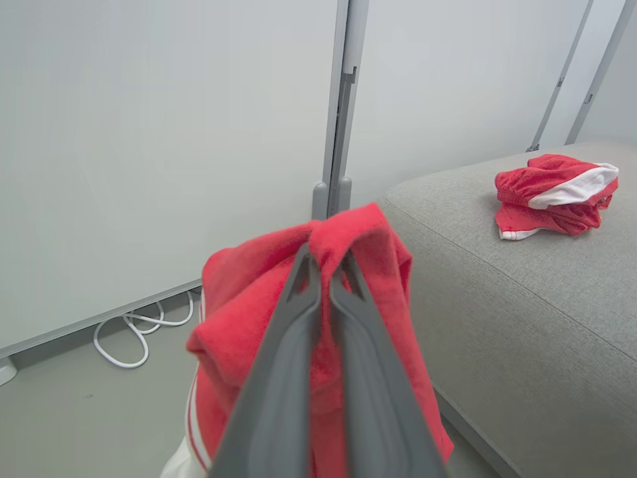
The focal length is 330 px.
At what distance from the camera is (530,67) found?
1028 mm

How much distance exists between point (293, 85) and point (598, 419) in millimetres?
658

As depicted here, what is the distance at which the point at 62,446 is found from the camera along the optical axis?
1.652ft

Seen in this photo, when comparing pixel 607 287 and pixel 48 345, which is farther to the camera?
pixel 48 345

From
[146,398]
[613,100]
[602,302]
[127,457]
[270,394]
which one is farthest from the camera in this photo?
[613,100]

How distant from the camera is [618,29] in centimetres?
100.9

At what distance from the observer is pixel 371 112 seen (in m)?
0.765

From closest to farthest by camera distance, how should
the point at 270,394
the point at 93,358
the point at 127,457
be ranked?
the point at 270,394
the point at 127,457
the point at 93,358

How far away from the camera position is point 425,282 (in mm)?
455

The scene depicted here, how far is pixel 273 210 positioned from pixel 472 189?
0.423 meters

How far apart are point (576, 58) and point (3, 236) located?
171.8 centimetres

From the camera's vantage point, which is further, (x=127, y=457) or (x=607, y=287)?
(x=127, y=457)

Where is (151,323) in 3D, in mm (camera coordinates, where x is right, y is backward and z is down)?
(-356, -708, 181)

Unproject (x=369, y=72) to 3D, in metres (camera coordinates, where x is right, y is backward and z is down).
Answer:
(0.113, -0.701, -0.370)

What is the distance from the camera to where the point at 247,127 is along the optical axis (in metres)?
0.610

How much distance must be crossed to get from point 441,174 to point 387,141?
0.277 metres

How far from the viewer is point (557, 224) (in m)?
0.401

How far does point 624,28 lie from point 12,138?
167.7cm

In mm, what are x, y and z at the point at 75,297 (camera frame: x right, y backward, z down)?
(-429, -582, 103)

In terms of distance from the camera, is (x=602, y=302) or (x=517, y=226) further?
(x=517, y=226)

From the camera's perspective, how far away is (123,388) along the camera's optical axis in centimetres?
59.1

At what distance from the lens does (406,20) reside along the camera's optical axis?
0.681 metres

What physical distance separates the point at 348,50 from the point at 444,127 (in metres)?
0.441
